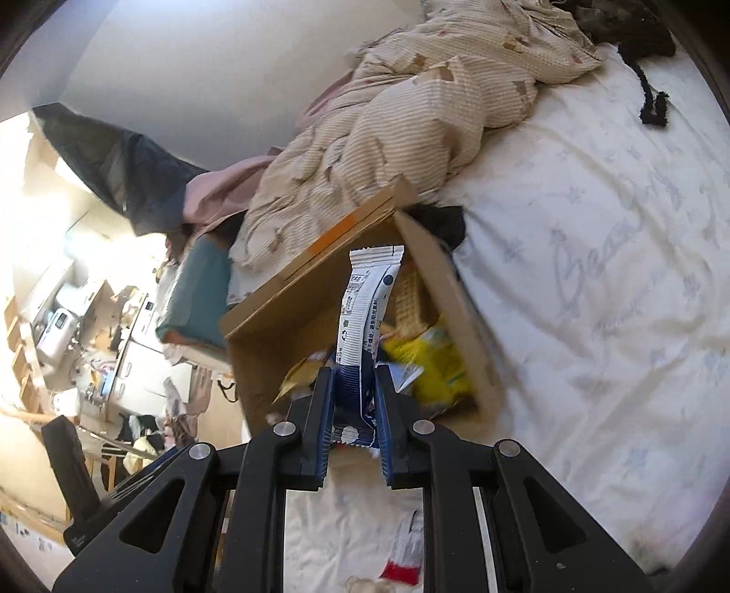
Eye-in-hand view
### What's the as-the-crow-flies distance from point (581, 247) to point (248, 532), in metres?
0.320

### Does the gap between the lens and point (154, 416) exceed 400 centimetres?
Nope.

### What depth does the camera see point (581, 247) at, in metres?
0.211

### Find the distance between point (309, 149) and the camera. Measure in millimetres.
604

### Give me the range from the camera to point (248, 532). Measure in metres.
0.040

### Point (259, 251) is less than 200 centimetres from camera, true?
Yep.

